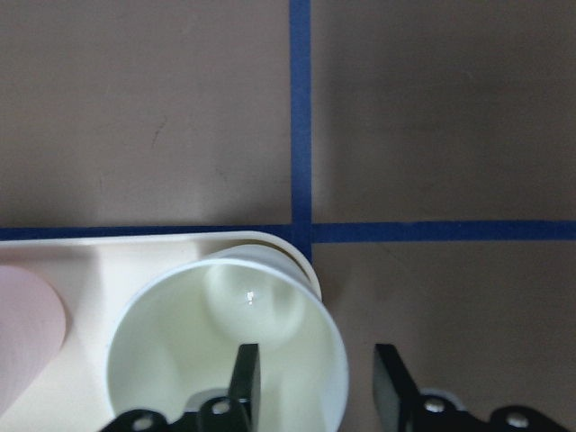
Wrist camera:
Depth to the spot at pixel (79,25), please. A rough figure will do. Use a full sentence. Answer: The distance between the lens and the spot at pixel (79,25) is 20cm.
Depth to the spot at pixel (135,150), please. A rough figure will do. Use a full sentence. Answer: The distance between the lens and the spot at pixel (135,150) is 20cm.
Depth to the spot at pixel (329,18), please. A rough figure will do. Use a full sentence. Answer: The distance between the lens and the spot at pixel (329,18) is 19cm.
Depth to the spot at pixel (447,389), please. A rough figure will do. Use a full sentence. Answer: The distance between the lens and the spot at pixel (447,389) is 22cm.
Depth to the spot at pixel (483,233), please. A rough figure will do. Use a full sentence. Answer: The distance between the lens and the spot at pixel (483,233) is 21cm.
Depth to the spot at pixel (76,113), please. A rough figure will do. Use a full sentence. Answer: The distance between the lens and the spot at pixel (76,113) is 20cm.
